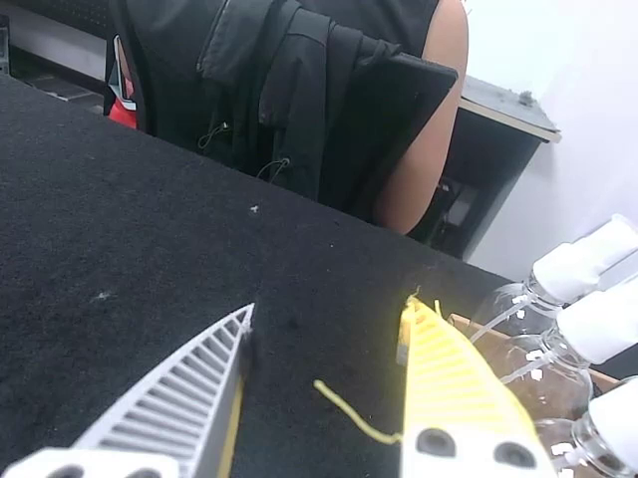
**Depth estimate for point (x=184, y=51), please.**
~0.51 meters

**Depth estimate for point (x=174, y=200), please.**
~0.39 meters

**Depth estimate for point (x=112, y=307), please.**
~0.27 meters

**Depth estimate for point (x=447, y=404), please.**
~0.09 meters

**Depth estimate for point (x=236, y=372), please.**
~0.11 meters

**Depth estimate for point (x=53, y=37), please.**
~1.76 meters

